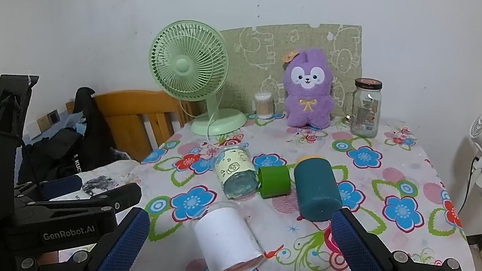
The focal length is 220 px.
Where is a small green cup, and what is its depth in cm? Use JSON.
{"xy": [274, 182], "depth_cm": 34.8}
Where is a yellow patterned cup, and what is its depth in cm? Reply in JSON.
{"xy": [236, 172], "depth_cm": 34.9}
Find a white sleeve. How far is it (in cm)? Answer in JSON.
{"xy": [227, 243], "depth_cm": 22.5}
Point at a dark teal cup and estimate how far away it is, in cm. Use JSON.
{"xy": [316, 191], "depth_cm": 29.4}
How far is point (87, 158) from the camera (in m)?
0.835
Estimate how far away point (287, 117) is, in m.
0.614
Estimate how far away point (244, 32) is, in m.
0.616
